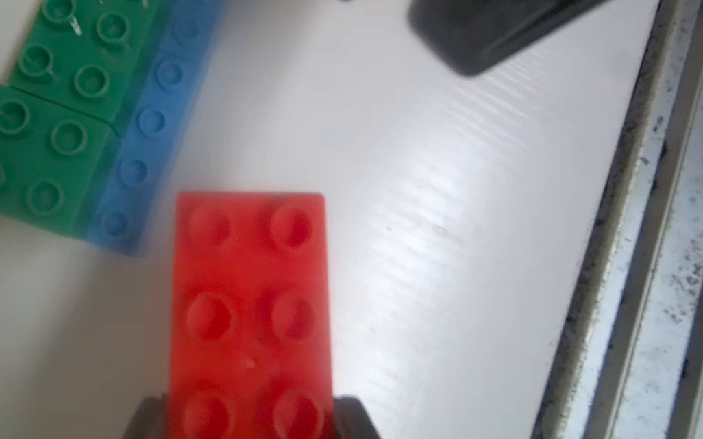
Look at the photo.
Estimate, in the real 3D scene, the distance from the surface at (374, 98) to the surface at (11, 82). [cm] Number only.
12.6
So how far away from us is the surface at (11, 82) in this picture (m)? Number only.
0.109
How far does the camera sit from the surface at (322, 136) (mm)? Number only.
173
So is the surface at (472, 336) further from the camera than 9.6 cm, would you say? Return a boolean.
True
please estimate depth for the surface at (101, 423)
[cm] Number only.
14.2
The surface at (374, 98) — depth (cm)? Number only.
18.1
